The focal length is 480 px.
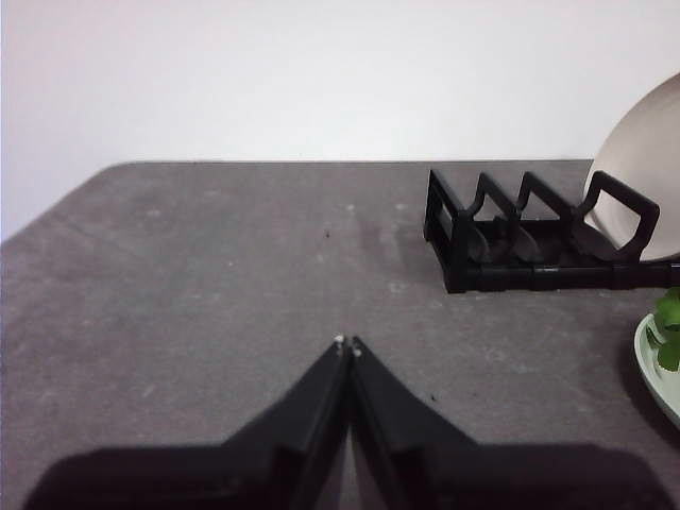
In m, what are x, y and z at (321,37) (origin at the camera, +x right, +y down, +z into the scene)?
(-0.038, -0.311, 0.689)

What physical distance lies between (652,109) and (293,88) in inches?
18.17

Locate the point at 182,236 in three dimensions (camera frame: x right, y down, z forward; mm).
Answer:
(-178, -21, 520)

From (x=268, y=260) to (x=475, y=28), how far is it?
47.5cm

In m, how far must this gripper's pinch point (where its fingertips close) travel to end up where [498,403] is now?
0.22

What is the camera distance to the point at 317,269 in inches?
18.24

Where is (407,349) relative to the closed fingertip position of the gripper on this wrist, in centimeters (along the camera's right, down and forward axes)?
(4.5, 4.3, 22.7)

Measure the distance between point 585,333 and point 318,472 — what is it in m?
0.35

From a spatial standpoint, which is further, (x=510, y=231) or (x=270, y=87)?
(x=270, y=87)

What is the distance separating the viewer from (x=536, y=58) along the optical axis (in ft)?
2.36

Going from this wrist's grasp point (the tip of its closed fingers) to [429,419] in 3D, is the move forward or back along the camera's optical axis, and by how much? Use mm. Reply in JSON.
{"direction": "back", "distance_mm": 45}

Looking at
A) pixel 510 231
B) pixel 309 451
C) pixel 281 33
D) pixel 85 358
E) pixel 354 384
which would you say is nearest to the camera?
pixel 309 451

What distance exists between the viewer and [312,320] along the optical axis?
1.277 feet

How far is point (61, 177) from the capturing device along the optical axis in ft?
2.49

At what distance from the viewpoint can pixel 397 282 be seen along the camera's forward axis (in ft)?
1.46

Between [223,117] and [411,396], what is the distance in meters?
0.71

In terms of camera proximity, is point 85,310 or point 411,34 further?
point 411,34

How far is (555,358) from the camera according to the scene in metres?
0.35

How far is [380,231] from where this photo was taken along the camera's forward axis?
1.777 feet

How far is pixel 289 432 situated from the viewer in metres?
0.08

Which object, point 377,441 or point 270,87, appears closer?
point 377,441

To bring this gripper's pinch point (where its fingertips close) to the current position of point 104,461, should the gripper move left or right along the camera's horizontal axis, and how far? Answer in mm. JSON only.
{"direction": "left", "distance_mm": 28}

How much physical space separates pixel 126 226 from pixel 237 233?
125 mm

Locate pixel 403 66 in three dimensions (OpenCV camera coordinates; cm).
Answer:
(8.1, -27.9, 71.3)

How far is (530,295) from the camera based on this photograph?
16.77 inches

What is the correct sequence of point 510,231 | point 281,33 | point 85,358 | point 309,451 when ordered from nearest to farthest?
1. point 309,451
2. point 85,358
3. point 510,231
4. point 281,33

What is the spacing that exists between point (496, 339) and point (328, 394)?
30.1cm
